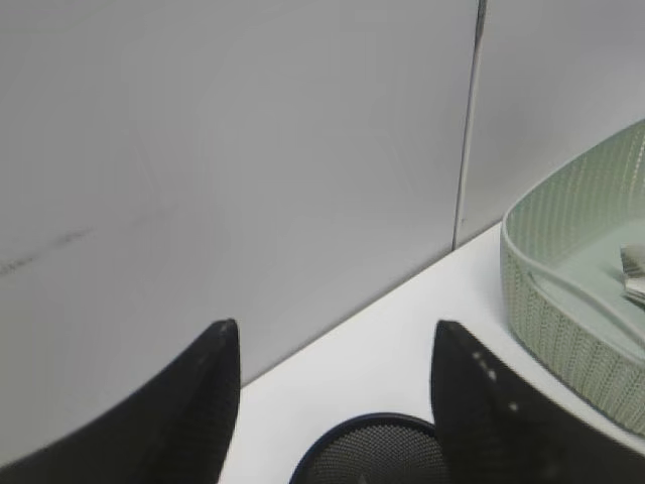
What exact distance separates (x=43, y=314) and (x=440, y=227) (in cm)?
27.8

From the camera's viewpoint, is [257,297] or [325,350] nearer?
[257,297]

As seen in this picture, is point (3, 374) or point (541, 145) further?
point (541, 145)

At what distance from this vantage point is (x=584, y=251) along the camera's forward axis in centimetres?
39.6

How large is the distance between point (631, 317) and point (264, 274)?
0.26m

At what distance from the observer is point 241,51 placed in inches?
8.51

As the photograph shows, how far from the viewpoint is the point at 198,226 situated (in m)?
0.25

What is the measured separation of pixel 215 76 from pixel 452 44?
5.90 inches

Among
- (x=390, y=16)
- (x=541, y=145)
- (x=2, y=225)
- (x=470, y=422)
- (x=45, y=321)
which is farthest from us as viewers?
(x=541, y=145)

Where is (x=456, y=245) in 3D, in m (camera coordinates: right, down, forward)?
(0.113, 0.018, 0.420)

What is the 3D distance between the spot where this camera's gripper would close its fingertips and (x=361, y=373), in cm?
23.5

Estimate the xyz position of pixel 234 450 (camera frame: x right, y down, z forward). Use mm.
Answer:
(-55, 142, 314)

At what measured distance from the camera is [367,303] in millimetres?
387

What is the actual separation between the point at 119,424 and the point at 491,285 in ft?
1.15

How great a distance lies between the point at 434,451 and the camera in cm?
20.8

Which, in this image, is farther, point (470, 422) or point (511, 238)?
point (511, 238)

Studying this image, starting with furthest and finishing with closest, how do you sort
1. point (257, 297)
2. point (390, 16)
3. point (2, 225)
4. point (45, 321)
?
1. point (257, 297)
2. point (390, 16)
3. point (45, 321)
4. point (2, 225)

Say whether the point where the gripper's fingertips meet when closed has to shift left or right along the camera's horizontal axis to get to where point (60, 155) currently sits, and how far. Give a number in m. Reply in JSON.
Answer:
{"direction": "left", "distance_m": 0.104}

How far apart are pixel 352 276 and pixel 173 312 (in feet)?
0.44

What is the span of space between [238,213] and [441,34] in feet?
0.50

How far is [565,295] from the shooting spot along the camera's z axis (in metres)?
0.28

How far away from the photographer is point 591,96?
42.4cm

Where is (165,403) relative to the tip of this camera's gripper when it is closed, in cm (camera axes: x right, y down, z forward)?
(-2.8, -0.6, -3.9)

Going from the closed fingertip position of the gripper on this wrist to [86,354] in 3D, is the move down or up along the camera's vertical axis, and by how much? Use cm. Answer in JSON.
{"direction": "down", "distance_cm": 3.0}

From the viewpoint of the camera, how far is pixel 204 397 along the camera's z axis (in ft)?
0.30

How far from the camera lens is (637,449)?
0.946 ft

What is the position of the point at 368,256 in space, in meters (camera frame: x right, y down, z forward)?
(0.033, 0.023, 0.354)
